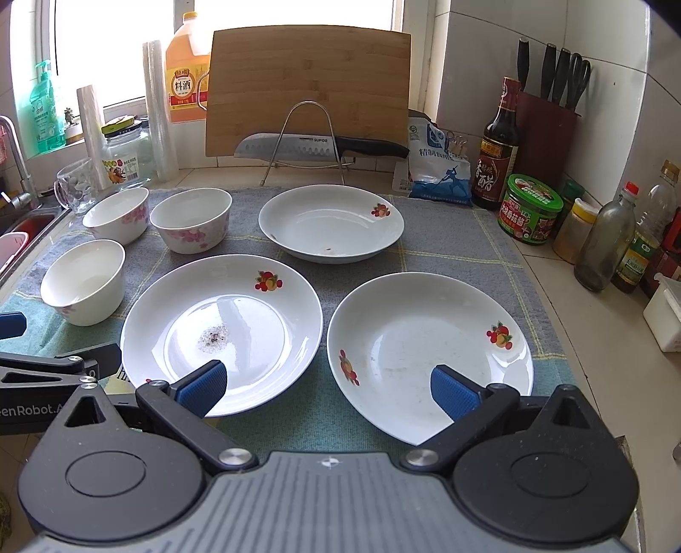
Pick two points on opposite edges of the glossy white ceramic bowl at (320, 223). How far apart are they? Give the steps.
Physical size ≈ 17.7 cm
Edge pixels: (259, 224), (403, 224)
Size in the image = 403 − 259 = 144 px
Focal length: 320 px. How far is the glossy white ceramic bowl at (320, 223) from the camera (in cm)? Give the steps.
Depth = focal length × physical size ÷ size in the image = 320 × 17.7 ÷ 144 = 39.3 cm
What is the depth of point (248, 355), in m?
0.257
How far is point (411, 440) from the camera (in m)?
0.188
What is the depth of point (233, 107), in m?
0.456
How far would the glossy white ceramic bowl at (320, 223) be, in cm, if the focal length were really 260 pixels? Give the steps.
Depth = focal length × physical size ÷ size in the image = 260 × 17.7 ÷ 144 = 32.0 cm
